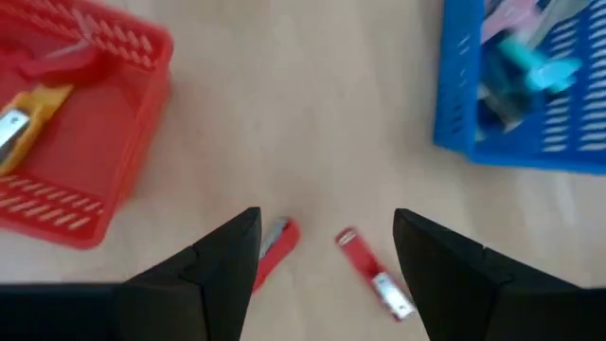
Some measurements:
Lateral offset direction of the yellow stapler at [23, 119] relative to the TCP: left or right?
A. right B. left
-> B.
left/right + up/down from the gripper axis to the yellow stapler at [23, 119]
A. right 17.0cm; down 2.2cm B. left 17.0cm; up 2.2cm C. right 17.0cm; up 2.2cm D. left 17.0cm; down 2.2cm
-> B.
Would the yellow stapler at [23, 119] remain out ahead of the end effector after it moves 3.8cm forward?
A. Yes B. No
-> A.
